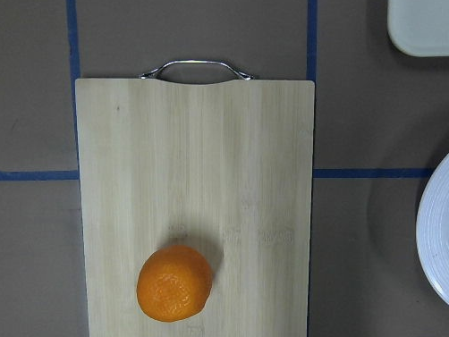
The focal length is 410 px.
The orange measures 7.2 cm across.
